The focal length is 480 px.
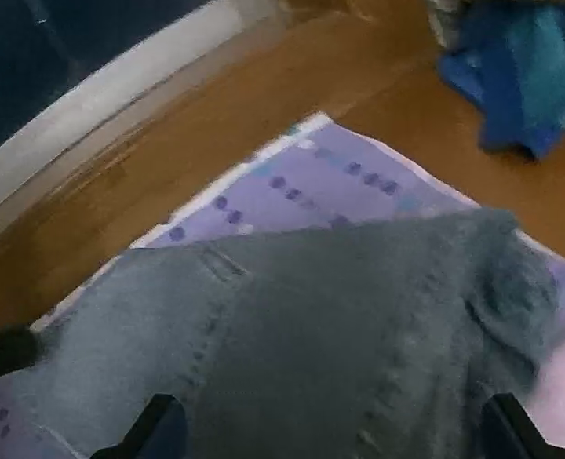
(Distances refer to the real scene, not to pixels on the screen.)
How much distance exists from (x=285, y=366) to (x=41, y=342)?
0.471 feet

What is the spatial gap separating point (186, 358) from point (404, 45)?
416mm

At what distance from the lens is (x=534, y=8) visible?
0.310 metres

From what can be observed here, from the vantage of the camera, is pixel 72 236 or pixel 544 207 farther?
pixel 72 236

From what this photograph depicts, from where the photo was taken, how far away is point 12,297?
384mm

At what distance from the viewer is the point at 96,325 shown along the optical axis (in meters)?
0.215

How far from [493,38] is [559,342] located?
11.04 inches

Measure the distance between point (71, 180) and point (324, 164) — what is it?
21.2cm

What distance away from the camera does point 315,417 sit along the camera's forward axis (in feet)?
0.490

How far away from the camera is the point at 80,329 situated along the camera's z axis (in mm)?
219

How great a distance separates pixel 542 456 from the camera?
77 mm

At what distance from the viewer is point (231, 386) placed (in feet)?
0.552

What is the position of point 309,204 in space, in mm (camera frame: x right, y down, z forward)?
(19, -18, 341)

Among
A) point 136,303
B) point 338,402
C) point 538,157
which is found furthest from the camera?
point 538,157

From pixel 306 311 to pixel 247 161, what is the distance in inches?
10.13

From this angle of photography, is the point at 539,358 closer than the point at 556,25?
Yes

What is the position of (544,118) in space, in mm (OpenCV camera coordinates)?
(191, -86, 313)

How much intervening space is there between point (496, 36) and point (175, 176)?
0.303 meters

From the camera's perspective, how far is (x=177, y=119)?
1.326 ft

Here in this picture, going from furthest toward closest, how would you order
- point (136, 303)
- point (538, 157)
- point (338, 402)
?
point (538, 157)
point (136, 303)
point (338, 402)

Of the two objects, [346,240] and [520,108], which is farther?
[520,108]

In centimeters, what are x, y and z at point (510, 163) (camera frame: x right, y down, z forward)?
(15.7, -4.8, 30.6)

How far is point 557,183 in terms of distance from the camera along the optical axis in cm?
27.4
